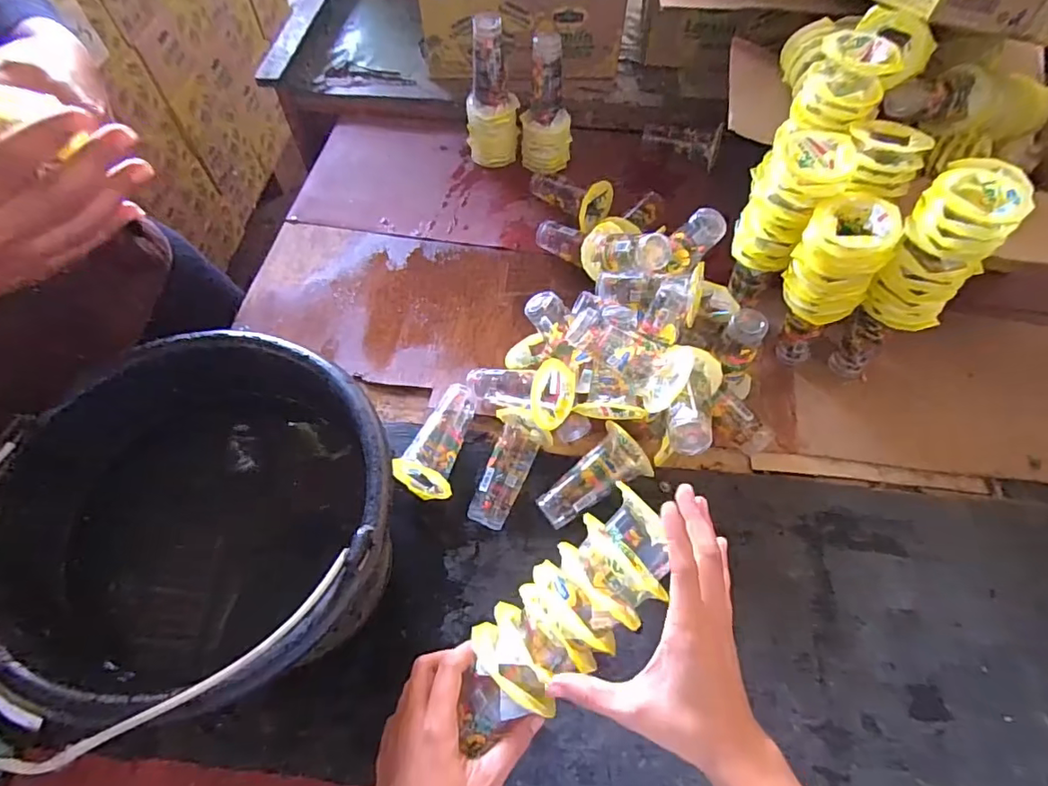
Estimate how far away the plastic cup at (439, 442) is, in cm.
59.5
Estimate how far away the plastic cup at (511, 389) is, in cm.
60.5
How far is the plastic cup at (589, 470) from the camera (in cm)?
56.7
